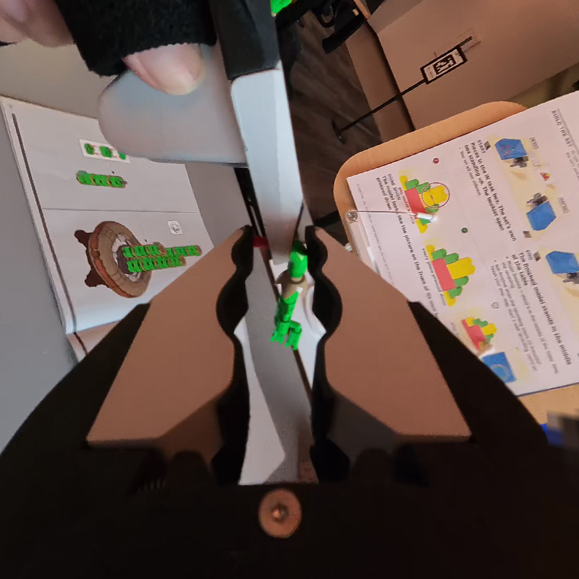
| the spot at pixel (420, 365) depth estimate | 7.9 centimeters |
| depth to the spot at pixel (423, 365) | 7.9 centimeters |
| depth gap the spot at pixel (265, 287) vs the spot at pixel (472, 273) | 8.0 centimeters |
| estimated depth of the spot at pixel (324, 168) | 266.4 centimeters |
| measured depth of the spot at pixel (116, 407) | 7.0 centimeters |
